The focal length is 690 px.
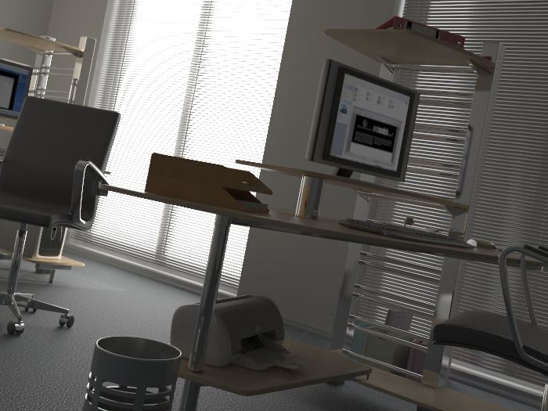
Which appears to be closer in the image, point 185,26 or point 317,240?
point 317,240

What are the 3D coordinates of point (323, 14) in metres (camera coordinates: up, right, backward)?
(1.23, 0.32, -4.43)

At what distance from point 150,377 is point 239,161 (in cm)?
101

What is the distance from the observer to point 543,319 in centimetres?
346

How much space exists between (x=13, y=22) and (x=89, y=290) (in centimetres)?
300

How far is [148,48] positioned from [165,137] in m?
0.82

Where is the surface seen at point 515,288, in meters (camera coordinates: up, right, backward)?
(-0.43, 1.25, -3.56)

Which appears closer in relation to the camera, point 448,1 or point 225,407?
point 225,407

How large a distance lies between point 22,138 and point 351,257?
1711 mm

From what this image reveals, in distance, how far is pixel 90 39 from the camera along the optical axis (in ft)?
14.9

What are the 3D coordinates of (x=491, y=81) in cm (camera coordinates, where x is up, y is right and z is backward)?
(50, 89, -278)

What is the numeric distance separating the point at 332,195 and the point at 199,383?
8.20ft

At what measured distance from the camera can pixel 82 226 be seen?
3.30m

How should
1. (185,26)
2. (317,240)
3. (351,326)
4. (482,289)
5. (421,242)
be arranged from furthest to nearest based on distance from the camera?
1. (185,26)
2. (317,240)
3. (482,289)
4. (351,326)
5. (421,242)

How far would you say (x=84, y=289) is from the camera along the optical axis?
4308 mm

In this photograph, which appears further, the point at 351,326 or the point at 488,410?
the point at 351,326

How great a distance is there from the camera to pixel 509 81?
3.68 meters

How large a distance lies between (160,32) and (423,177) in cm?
279

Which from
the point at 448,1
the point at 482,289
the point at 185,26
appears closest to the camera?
the point at 482,289

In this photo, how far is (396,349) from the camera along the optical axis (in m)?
3.51

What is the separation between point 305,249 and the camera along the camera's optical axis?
433 cm

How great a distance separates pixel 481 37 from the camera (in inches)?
150

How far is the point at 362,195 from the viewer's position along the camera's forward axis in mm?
3032
